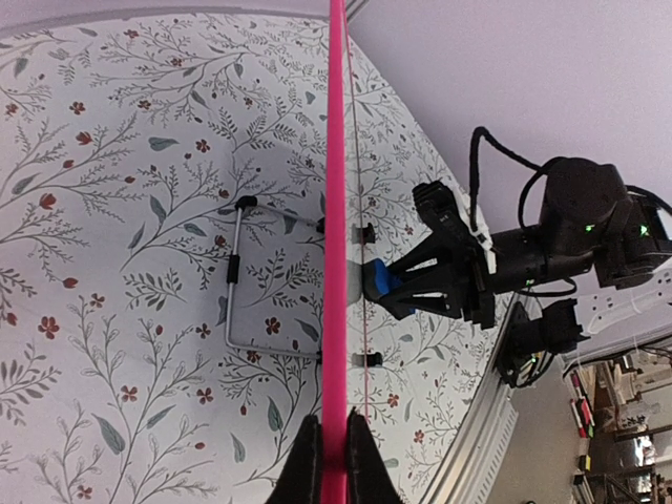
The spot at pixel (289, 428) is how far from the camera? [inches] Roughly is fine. 11
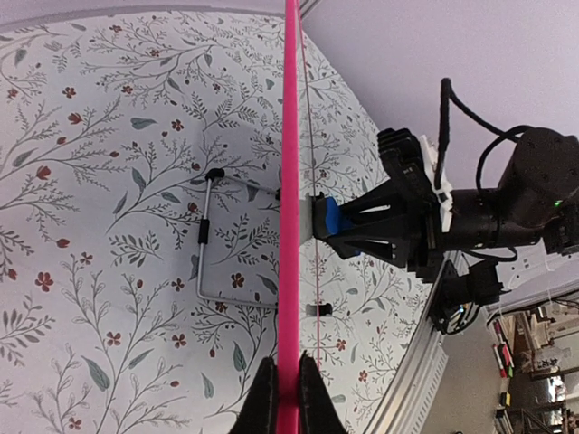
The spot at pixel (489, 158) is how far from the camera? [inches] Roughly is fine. 24
